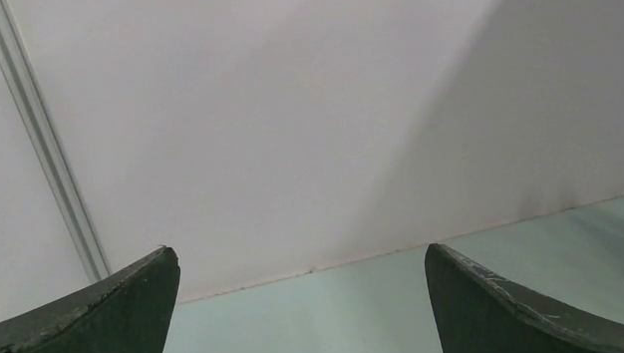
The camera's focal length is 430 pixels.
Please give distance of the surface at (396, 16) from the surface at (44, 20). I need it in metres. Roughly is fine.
Somewhere around 0.55 m.
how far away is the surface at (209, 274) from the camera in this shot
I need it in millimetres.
About 806 mm.
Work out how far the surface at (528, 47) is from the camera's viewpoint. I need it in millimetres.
The surface at (528, 47) sits about 798 mm away.
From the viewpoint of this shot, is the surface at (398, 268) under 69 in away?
yes
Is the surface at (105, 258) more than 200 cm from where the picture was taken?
no
